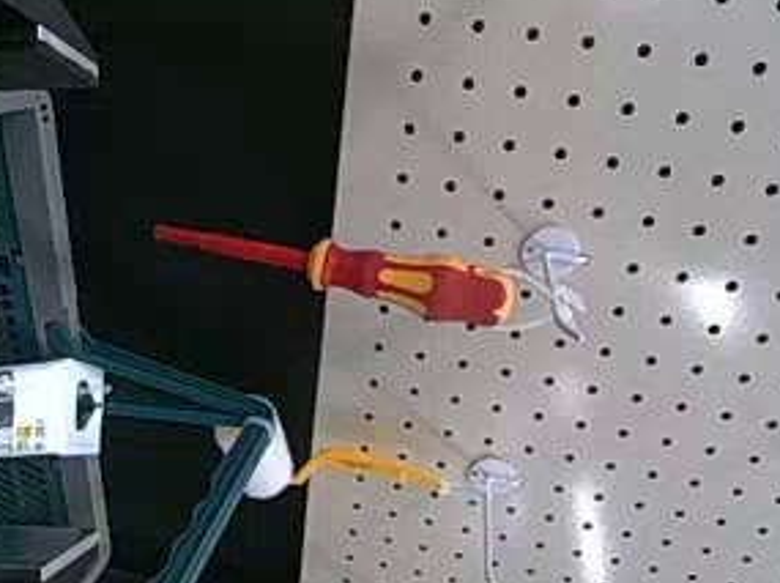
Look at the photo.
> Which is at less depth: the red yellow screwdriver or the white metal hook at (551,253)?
The red yellow screwdriver.
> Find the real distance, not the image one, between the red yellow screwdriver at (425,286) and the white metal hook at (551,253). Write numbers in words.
Ten centimetres.
